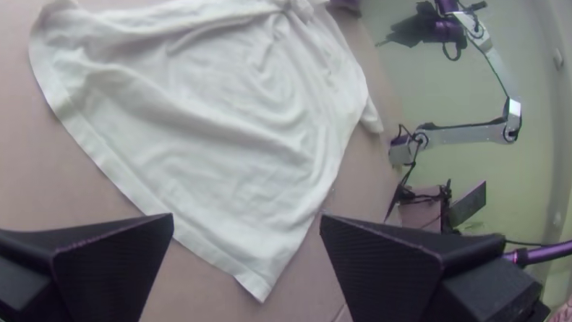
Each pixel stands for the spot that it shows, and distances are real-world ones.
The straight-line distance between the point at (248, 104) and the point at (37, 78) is 10.4 inches.
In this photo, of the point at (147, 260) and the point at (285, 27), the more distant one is the point at (285, 27).
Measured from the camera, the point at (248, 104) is 12.9 inches away.
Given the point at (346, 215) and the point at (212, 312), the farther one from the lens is the point at (346, 215).
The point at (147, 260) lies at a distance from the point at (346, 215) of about 16.3 inches.
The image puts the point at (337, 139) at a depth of 18.5 inches.
